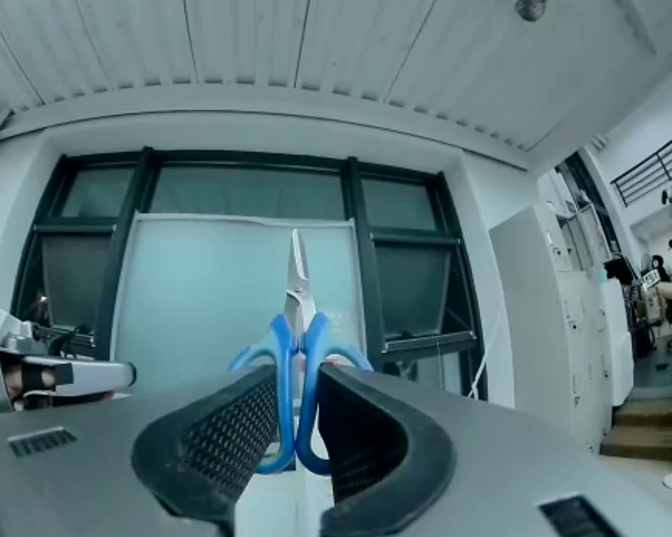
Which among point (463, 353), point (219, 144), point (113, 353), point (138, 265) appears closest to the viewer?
point (113, 353)

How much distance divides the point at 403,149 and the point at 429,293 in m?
1.21

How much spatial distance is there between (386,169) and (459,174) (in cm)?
65.4

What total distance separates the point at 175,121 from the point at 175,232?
0.80 meters

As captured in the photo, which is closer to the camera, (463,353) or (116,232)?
(116,232)

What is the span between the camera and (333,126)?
5.053 feet

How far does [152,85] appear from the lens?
43.42 inches

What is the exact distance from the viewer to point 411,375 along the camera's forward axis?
1923mm

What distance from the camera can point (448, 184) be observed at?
79.71 inches

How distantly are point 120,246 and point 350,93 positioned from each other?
6.483 feet

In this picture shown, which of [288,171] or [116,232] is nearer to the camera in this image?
[116,232]

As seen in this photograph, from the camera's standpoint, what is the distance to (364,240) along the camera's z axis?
1614mm

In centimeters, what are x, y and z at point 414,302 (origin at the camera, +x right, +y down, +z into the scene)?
(63.2, 27.7, 187.7)

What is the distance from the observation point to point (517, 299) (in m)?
1.42

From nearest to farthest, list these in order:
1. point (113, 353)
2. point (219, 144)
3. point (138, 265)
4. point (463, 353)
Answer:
point (113, 353) → point (138, 265) → point (219, 144) → point (463, 353)

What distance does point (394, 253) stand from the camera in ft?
5.90

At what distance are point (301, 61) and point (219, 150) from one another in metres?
0.91

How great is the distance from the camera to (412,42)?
1.13 meters

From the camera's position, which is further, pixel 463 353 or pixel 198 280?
pixel 463 353

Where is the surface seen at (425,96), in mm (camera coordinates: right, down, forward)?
(749, -1348, 1569)

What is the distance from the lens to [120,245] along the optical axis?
1134mm

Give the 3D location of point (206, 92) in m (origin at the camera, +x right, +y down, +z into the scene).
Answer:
(-0.881, -1.244, 1.233)

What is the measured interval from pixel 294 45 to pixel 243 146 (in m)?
0.81
